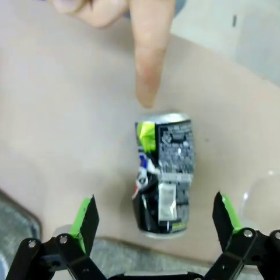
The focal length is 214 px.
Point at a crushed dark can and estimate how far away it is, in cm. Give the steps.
Position in the image: (163, 175)
Opposite edges: (137, 173), (193, 176)
Size in the image = √((193 − 137)² + (176 − 173)²) = 56 px
True size ≈ 5.1 cm
Distance from the camera = focal length × true size / size in the image = 214 × 5.1 / 56 = 19.5 cm
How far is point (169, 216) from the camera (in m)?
0.18
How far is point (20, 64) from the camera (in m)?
0.22
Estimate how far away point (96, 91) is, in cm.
22.1
